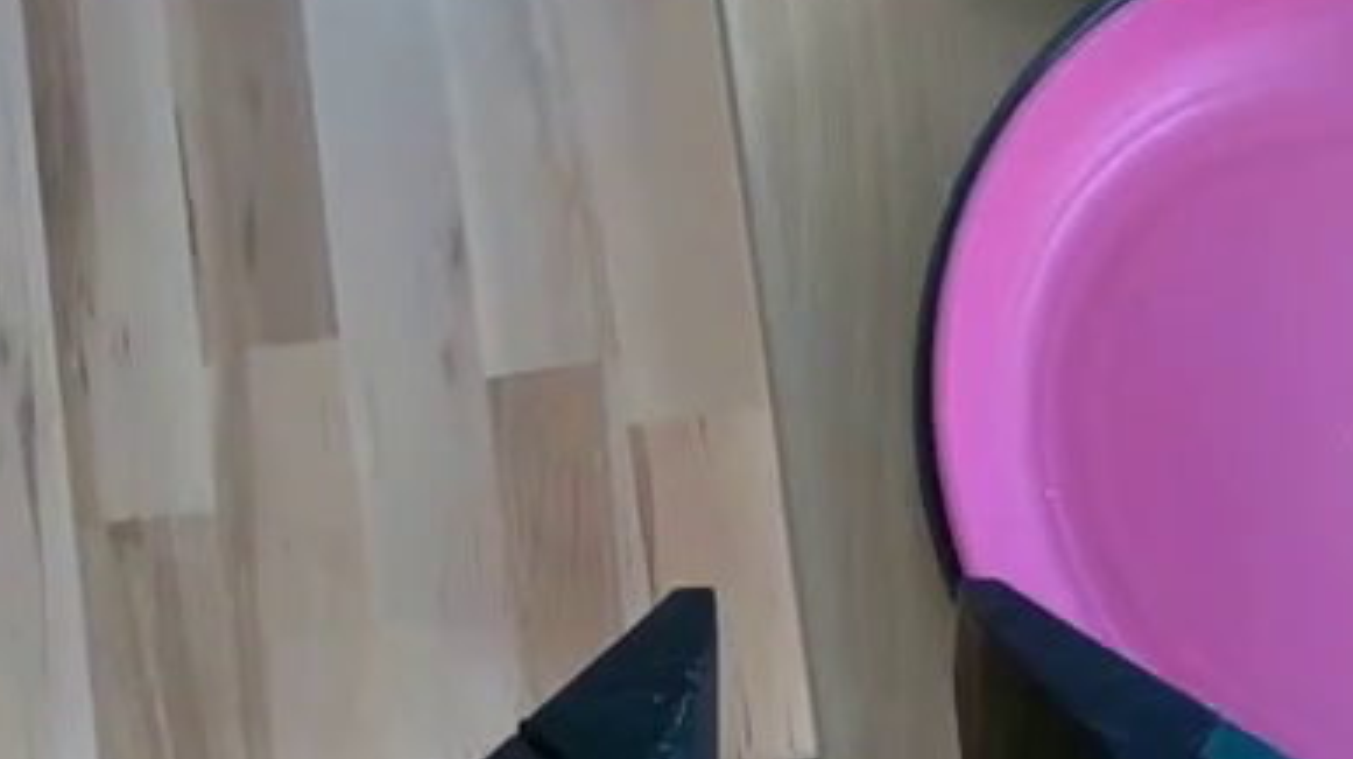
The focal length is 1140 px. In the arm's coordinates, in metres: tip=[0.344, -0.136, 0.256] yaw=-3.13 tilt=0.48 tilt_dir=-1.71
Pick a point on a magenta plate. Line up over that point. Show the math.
Magenta plate: at (1309, 407)
Spot straight below the gripper: (697, 590)
Offset right in the picture ≈ 0.112 m
Offset up in the picture ≈ 0.040 m
Picture right, in the arm's axes = (cos(yaw), sin(yaw)) = (cos(-3.13), sin(-3.13)) = (-1.000, -0.012)
Picture up, in the arm's axes = (-sin(yaw), cos(yaw)) = (0.012, -1.000)
Move = offset right × picture right + offset up × picture up = 0.112 × (-1.000, -0.012) + 0.040 × (0.012, -1.000) = (-0.112, -0.041) m
New position = tip + move = (0.344, -0.136) + (-0.112, -0.041) = (0.232, -0.177) m
Length of the move = √((-0.112)² + (-0.041)²) = 0.119 m
Lined up to begin with (within 0.02 m)? 0.119 ≥ 0.02, so no
